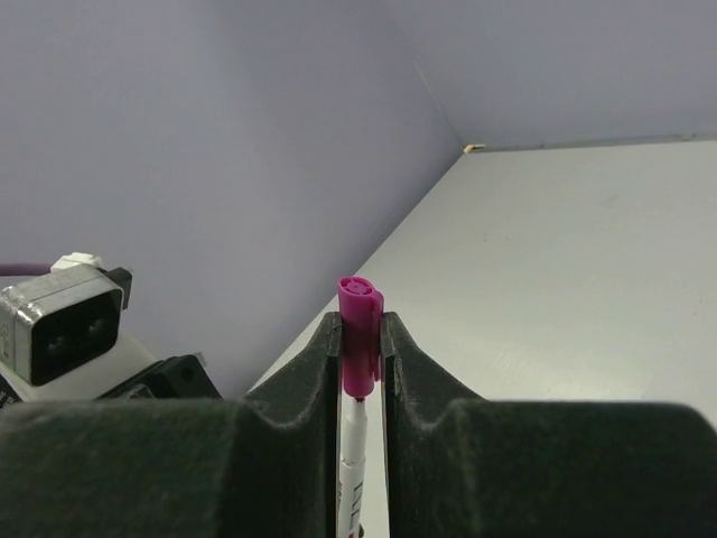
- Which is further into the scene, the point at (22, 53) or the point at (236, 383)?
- the point at (236, 383)
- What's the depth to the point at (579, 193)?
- 0.621 m
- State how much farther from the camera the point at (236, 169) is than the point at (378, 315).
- 0.580 m
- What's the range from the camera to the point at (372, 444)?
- 0.524 m
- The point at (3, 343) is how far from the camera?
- 0.182 m
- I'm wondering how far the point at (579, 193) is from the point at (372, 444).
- 0.445 m
